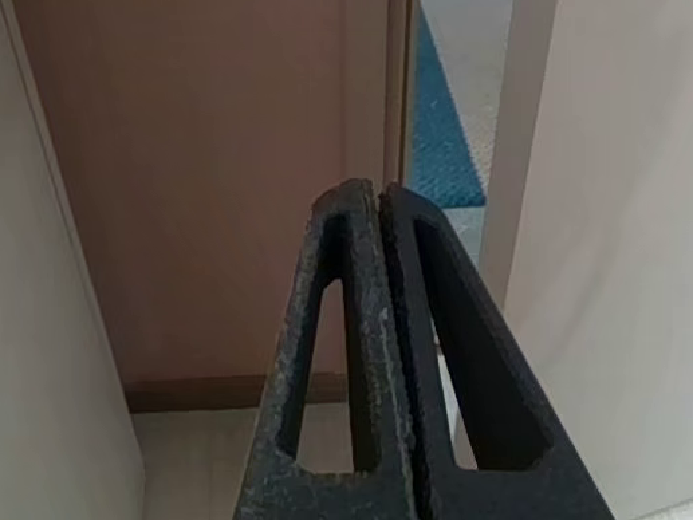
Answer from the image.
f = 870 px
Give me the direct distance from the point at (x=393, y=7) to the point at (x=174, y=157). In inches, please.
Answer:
10 inches.
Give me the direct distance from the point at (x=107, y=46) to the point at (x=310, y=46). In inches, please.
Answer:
7 inches.
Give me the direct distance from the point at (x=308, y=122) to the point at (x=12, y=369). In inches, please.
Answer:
15 inches.
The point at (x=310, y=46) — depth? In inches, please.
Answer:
30 inches.
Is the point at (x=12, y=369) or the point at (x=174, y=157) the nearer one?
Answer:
The point at (x=12, y=369).
